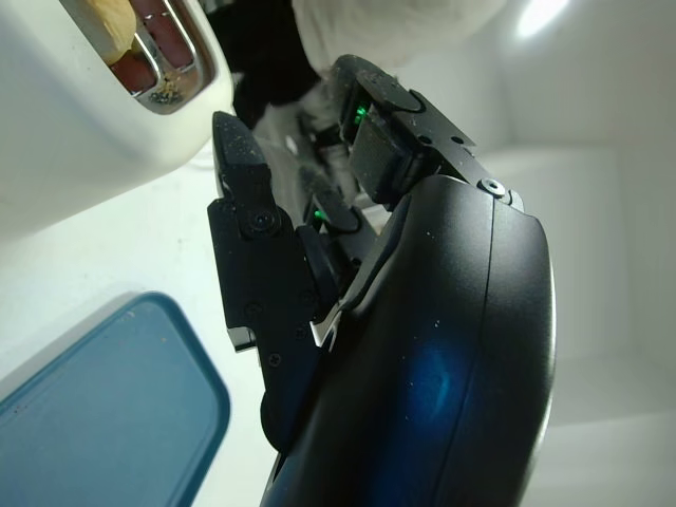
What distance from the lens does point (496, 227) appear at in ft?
0.232

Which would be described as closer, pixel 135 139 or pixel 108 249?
pixel 135 139

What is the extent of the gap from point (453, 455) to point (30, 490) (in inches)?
9.86

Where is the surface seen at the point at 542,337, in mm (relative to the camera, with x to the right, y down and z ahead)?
(41, 17, 60)

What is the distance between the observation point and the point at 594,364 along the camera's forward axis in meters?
3.136

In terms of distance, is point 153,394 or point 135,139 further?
point 153,394

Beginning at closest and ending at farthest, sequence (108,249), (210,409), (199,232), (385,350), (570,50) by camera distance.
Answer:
(385,350) < (108,249) < (210,409) < (199,232) < (570,50)

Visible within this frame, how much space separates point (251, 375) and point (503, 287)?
1.274 ft

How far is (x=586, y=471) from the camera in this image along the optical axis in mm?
2930

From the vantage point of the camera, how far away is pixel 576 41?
2.532 metres

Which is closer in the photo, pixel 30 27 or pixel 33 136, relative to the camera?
pixel 30 27

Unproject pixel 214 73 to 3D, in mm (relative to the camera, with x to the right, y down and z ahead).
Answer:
(-49, -76, 137)

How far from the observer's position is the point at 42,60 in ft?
0.246

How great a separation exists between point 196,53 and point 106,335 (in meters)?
0.218

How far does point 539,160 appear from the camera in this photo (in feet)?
10.167

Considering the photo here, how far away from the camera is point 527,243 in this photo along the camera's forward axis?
7.0 cm

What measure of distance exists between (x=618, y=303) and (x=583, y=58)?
2250 millimetres

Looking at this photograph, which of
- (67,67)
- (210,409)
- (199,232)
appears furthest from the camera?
(199,232)

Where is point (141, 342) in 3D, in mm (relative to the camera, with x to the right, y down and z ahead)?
(-157, 80, 267)

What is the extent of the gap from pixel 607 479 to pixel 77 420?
14.352ft

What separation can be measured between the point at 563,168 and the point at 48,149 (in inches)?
148.94

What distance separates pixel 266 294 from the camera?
0.245ft

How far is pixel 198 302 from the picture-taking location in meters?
0.346
